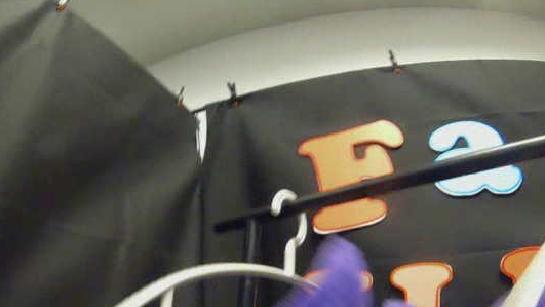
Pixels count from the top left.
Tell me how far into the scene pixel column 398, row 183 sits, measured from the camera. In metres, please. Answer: 0.260 m.
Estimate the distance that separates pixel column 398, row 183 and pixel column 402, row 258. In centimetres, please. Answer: 45.2 cm.
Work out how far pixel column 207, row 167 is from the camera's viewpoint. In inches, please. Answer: 40.4 in.
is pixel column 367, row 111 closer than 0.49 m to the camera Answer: No.
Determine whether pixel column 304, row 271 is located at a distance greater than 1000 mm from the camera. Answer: No.
